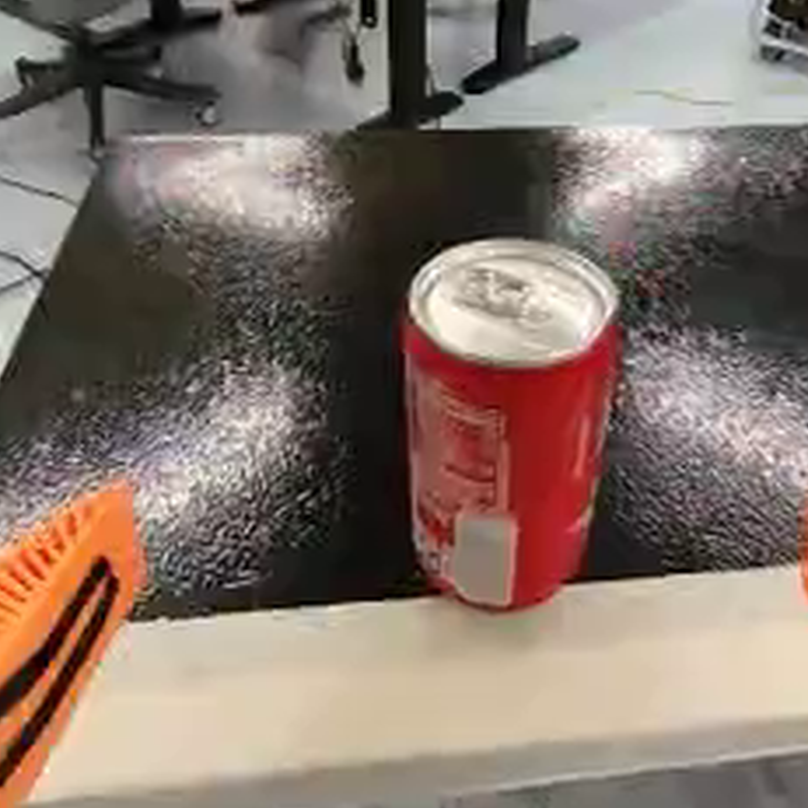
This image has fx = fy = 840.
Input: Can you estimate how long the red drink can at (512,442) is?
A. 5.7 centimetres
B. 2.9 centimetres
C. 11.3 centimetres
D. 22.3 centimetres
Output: C
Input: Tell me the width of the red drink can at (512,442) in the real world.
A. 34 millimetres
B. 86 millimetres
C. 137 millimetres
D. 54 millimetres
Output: D
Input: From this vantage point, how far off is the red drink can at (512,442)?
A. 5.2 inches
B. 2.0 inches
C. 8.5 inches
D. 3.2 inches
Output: C
